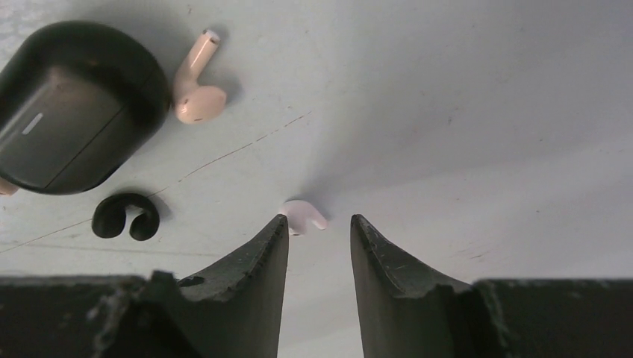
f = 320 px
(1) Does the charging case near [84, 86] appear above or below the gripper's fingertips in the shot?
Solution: The charging case near [84, 86] appears above the gripper's fingertips in the shot.
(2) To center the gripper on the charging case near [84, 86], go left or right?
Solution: Easy: left.
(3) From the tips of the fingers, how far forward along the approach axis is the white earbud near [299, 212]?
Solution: Still 1.2cm.
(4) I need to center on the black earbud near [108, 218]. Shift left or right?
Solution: For the black earbud near [108, 218], it's left.
